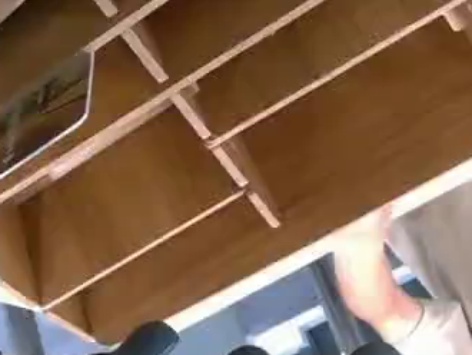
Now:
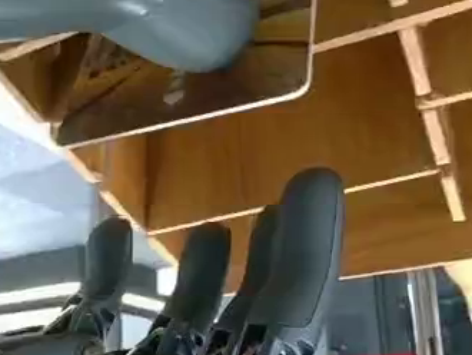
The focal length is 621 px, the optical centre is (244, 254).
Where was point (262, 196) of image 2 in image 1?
[124, 250]
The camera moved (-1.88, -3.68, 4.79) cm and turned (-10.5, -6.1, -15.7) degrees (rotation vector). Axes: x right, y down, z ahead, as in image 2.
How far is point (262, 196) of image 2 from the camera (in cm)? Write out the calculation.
In image 1: (124, 250)
Lens distortion: small
Without the rotation = (124, 250) rotated by (10.5, 6.1, 15.7) degrees = (210, 113)
Parallax in y = 113 − 196 = -83 px
Pixels from centre = 113 − 254 = -141 px
Depth = (focal length × move down − pixels from centre × move ahead) ÷ parallax = (621 × (-3.68) − (-141) × 4.79) ÷ (-83) = (-2285.28 − (-675.39)) ÷ (-83) = -1609.89 ÷ (-83) = 19.4 cm
